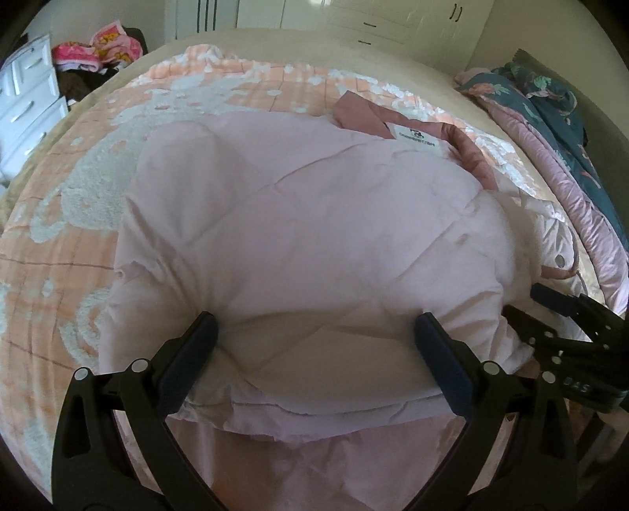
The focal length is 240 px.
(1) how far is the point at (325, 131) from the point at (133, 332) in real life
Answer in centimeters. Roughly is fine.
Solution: 16
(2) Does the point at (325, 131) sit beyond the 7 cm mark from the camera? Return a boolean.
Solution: true
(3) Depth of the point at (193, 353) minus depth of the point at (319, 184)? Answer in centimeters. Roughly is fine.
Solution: -4
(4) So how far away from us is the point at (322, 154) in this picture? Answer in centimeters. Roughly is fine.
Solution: 13
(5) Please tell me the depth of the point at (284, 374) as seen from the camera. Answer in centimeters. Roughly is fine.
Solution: 9
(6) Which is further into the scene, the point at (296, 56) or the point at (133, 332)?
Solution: point at (296, 56)
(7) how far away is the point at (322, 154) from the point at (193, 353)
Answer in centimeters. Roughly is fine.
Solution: 12
